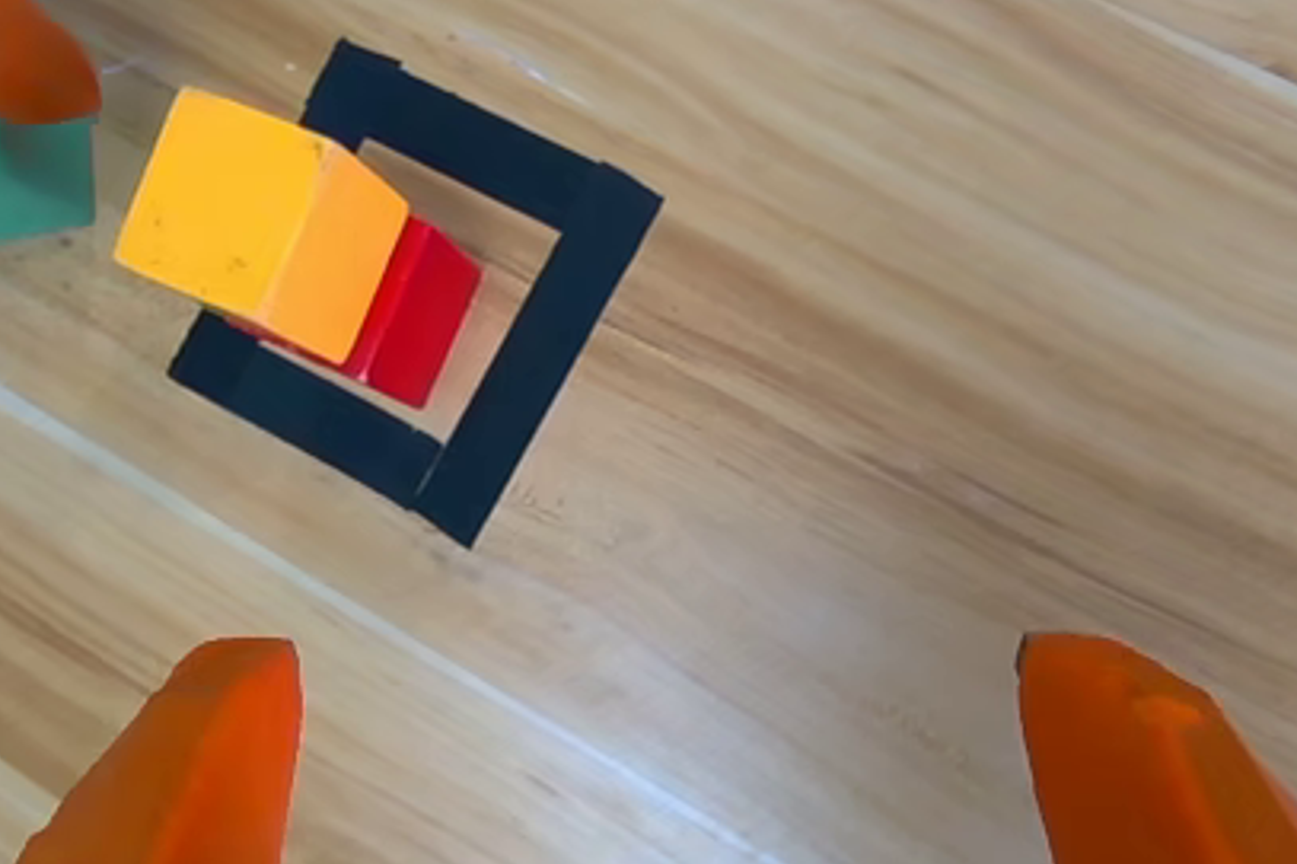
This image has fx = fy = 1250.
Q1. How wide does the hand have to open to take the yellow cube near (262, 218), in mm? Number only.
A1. 53

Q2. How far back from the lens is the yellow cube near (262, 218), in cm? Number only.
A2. 25.3

